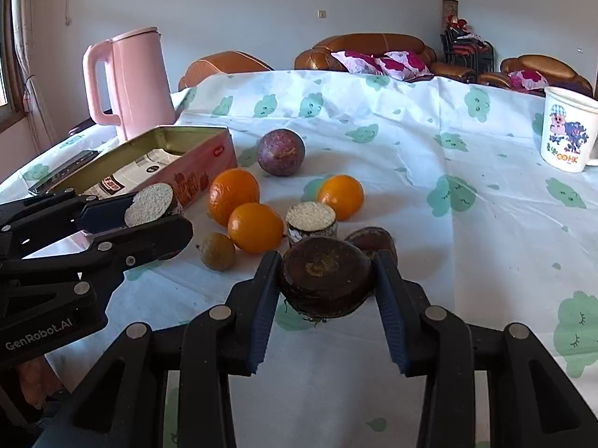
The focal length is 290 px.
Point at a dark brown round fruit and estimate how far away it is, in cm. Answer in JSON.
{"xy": [325, 274], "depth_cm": 10.2}
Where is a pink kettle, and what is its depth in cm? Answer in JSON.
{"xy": [133, 57], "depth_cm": 41.5}
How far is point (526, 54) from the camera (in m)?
2.904
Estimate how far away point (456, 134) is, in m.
0.383
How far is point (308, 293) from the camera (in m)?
0.096
